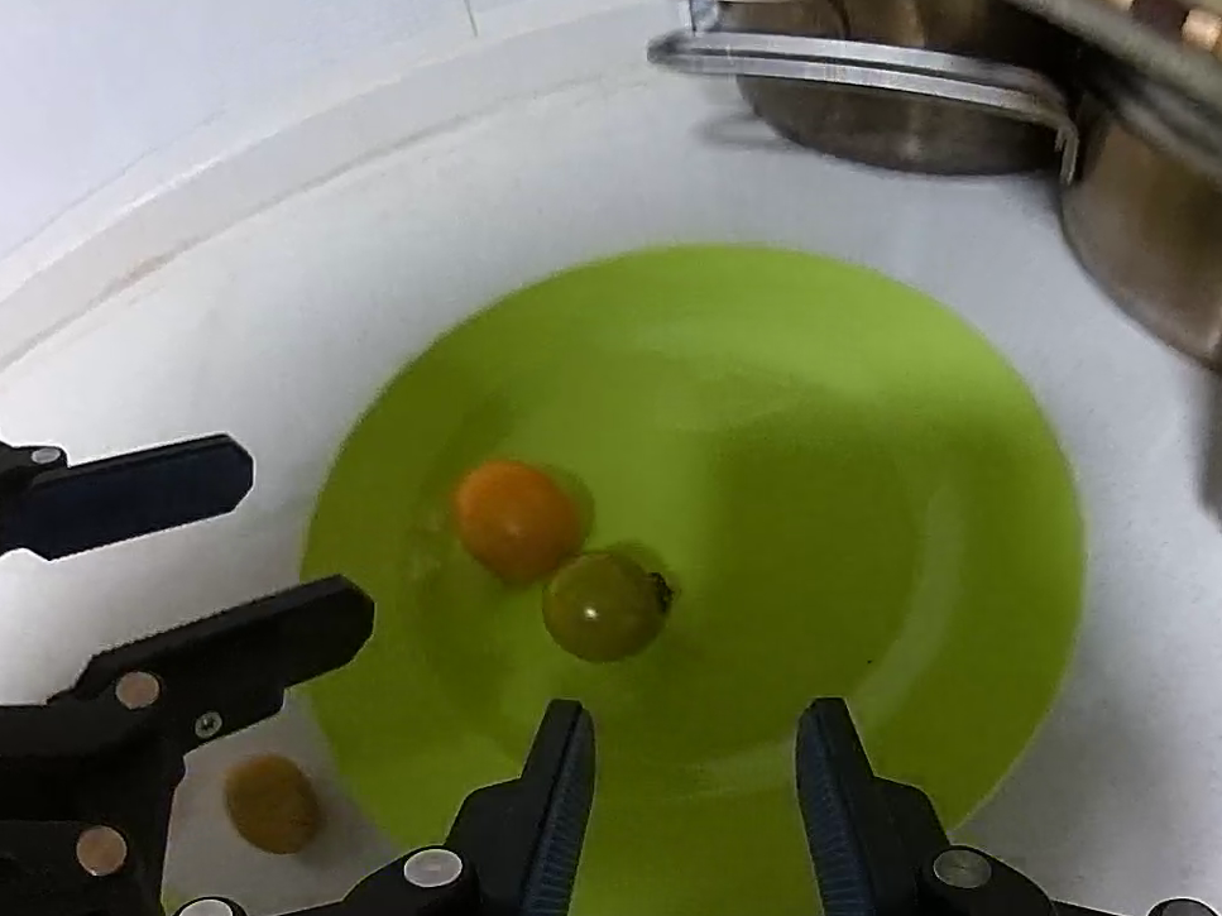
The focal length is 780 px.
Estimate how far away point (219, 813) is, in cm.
18.6
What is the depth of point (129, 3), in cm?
26.3
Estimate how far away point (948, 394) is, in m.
0.223
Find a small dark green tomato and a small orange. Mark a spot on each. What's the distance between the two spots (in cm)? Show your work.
Small dark green tomato: at (603, 603), depth: about 18.6 cm
Small orange: at (511, 517), depth: about 20.1 cm
Offset in the image plane: about 3.3 cm
Depth offset = 20.1 - 18.6 = 1.5 cm
Straight-line distance = sqrt(offset in the image plane^2 + depth offset^2) = sqrt(3.3^2 + 1.5^2) = 3.6 cm
